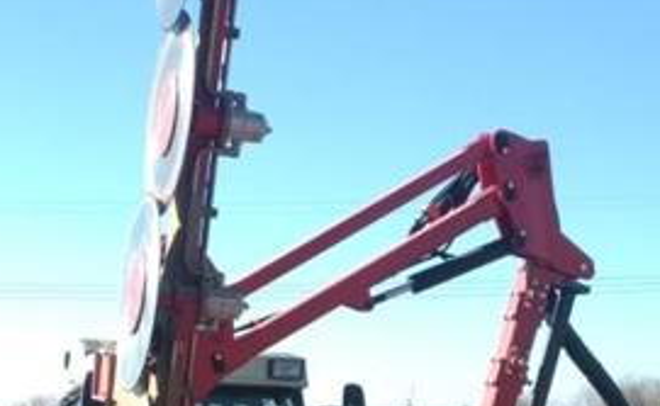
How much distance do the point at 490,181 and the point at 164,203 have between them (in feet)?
4.31

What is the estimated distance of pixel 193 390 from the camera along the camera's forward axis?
5.63m

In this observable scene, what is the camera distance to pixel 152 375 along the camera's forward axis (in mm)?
5691

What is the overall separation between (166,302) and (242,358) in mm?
365

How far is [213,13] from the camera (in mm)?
5828

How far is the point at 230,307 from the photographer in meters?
5.61

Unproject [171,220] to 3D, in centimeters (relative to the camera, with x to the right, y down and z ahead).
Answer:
(-62, 7, 570)

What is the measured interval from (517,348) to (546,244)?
44 centimetres

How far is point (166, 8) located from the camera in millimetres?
6113

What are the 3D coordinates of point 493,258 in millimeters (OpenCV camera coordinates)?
(657, 226, 5855)

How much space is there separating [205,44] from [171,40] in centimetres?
30

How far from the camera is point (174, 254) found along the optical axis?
5666mm

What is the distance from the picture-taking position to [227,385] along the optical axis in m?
7.20

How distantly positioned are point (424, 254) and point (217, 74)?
109 cm

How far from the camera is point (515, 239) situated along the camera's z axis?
5.71 meters

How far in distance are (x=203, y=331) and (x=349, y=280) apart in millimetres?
603

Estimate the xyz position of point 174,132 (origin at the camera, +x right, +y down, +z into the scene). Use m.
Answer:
(-0.60, -0.27, 5.66)

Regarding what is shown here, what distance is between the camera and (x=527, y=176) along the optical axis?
19.0 feet
